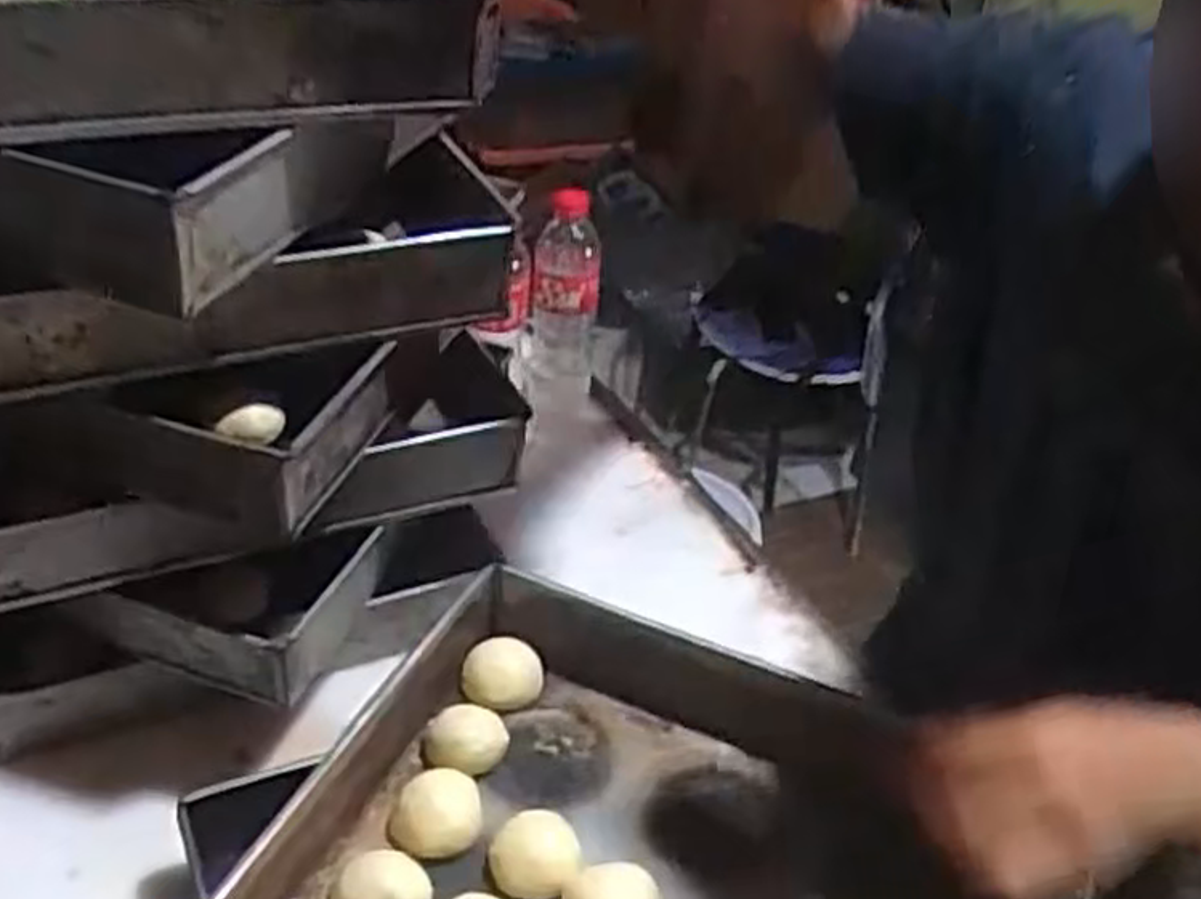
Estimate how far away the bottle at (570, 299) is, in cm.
111.0
